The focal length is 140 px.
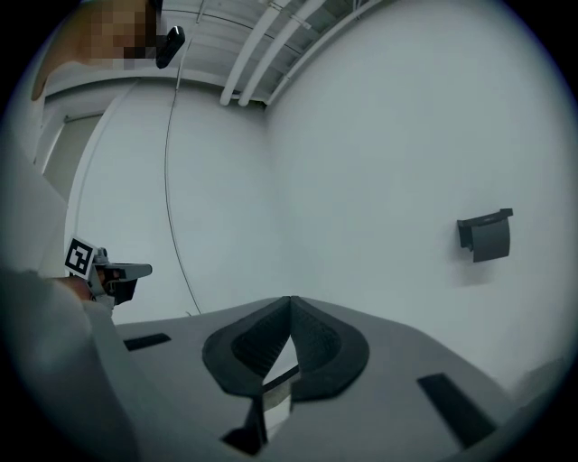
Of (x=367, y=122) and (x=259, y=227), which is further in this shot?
(x=259, y=227)

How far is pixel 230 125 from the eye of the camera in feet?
3.45

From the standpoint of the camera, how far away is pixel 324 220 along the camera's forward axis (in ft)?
2.62

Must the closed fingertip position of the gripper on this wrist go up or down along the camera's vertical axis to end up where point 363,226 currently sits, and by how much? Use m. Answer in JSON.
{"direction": "up", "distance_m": 0.065}

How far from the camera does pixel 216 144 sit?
3.072ft

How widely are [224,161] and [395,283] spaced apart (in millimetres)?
1333

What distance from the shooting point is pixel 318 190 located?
82.1cm

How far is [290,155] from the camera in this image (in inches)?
39.93

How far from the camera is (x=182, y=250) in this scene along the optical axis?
679 millimetres

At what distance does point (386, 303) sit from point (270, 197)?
1084 millimetres

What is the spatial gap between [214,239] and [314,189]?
72.0cm

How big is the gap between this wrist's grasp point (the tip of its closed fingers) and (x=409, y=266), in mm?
614

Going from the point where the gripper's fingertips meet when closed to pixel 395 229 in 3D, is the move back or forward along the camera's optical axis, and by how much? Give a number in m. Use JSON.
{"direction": "forward", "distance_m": 0.388}

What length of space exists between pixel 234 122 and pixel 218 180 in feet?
2.35

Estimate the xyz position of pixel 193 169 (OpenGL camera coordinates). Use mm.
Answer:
(-678, 419, -800)

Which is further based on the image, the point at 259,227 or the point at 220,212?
the point at 259,227

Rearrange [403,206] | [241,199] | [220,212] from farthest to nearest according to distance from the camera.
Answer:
[241,199], [220,212], [403,206]

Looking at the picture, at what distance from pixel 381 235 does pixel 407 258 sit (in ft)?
0.50

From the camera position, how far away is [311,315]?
0.249 feet

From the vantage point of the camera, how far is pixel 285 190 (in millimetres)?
1087

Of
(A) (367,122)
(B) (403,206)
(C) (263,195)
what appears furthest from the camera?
(C) (263,195)

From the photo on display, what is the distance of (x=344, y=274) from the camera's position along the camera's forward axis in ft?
2.31

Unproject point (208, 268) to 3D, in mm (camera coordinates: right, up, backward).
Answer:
(-502, -245, -746)

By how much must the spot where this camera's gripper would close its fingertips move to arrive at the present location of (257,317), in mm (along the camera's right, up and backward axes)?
(-13, -1, 33)

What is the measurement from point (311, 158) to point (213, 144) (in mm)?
794

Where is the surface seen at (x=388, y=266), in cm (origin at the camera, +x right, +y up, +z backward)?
(44.0, -17.0, -51.9)

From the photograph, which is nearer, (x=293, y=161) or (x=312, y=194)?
(x=312, y=194)
